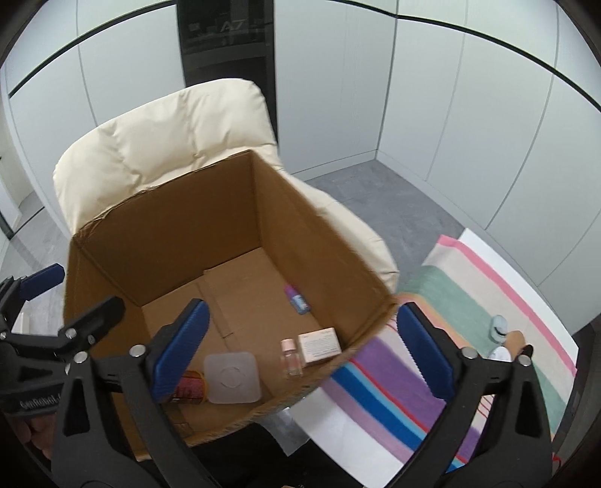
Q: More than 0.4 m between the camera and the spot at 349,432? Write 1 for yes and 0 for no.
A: 0
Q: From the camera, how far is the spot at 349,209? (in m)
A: 1.183 m.
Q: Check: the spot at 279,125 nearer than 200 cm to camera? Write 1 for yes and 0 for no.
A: 1
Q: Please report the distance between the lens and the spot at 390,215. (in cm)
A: 115.5 cm.
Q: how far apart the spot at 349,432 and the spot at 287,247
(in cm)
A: 28.9 cm.
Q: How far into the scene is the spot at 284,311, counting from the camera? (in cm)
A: 38.1 cm.
